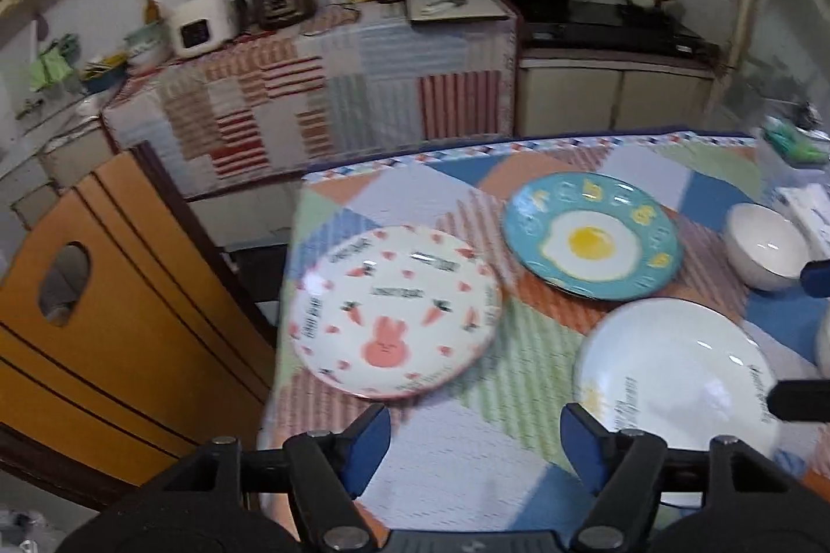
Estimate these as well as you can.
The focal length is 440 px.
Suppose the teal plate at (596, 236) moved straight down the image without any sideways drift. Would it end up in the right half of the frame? yes
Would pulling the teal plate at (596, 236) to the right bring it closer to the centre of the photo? no
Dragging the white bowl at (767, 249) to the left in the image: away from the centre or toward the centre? toward the centre
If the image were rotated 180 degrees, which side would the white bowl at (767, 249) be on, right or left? left
